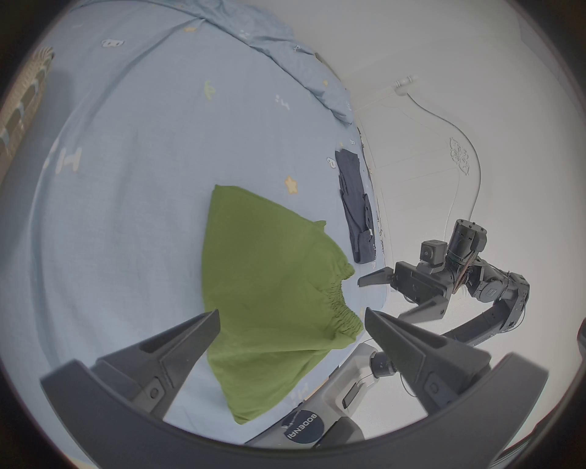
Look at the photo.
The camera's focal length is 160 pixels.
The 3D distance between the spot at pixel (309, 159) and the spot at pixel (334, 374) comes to 55.8 cm.
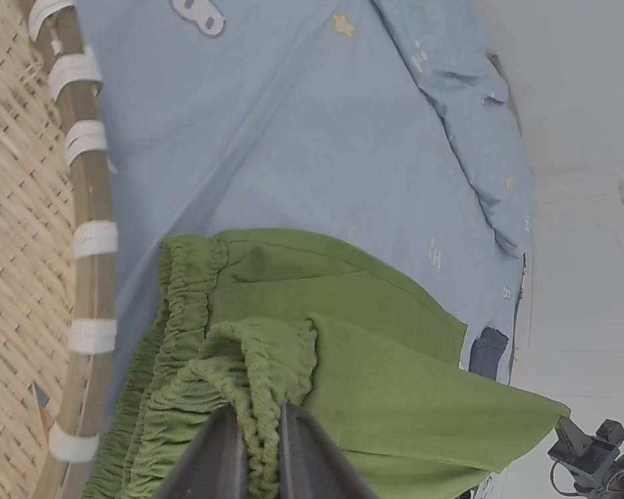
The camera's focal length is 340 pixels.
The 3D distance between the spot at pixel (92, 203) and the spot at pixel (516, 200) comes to 85.0 cm.
